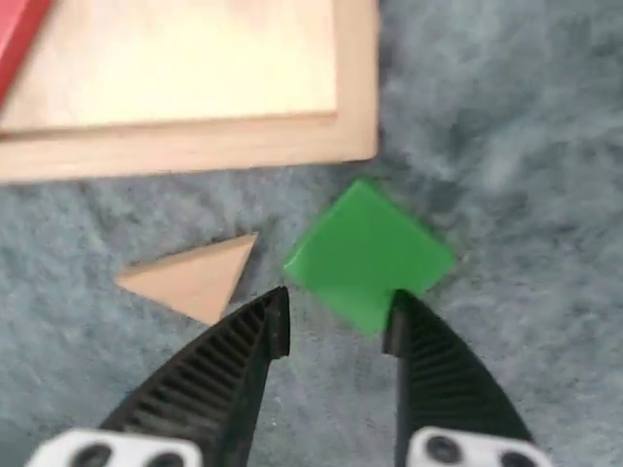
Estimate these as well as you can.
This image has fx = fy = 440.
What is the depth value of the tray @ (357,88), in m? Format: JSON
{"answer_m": 0.105}

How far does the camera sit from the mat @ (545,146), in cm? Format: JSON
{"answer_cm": 11.7}

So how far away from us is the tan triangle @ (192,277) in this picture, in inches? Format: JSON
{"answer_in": 5.1}

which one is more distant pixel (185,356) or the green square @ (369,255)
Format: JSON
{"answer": "green square @ (369,255)"}

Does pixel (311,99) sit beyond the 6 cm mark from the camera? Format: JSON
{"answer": true}

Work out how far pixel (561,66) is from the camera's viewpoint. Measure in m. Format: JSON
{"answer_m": 0.109}

